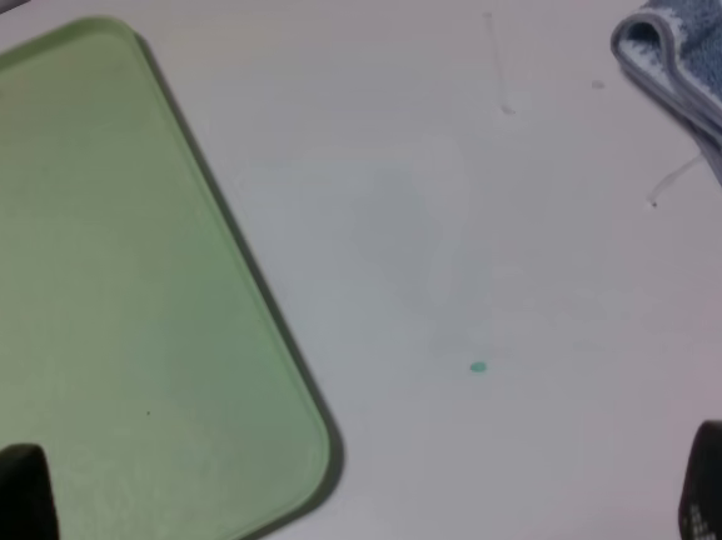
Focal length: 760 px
**Where is the towel seen at <672, 44> relative to my fingertips, in my own frame?**
186 mm to the right, then 42 mm up, then 350 mm forward.

